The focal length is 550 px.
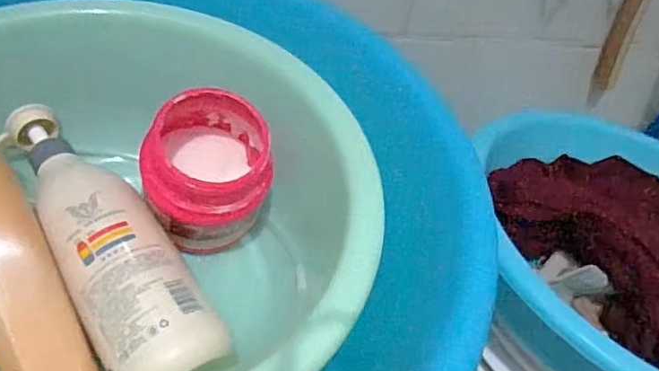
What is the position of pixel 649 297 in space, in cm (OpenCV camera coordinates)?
(27.0, 9.7, 48.8)

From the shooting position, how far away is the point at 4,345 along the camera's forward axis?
0.304 m

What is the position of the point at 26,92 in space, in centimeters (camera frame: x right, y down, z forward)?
(-24.9, -7.5, 43.4)

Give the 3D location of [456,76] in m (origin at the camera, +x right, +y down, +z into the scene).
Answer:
(0.137, -0.118, 0.623)

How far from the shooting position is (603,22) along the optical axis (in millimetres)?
610

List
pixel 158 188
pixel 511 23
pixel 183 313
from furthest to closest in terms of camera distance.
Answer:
1. pixel 511 23
2. pixel 158 188
3. pixel 183 313

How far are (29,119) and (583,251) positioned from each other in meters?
0.509

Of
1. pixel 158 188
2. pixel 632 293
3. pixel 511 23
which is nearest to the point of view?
pixel 158 188

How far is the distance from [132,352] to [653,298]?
42.6 cm

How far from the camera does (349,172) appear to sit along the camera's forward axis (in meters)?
0.377

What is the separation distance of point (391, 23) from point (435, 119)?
0.196m

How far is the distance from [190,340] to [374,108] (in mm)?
225

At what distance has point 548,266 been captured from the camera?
1.818 feet

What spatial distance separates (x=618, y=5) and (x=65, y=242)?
0.573 m

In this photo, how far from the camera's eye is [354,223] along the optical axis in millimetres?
351

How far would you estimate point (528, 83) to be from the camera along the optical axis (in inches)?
25.45

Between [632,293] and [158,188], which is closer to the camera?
[158,188]

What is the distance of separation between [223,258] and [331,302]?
0.578 ft

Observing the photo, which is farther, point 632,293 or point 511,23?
point 511,23

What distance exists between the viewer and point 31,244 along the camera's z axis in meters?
0.339

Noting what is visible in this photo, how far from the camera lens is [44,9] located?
408 millimetres

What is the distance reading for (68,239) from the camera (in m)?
0.353
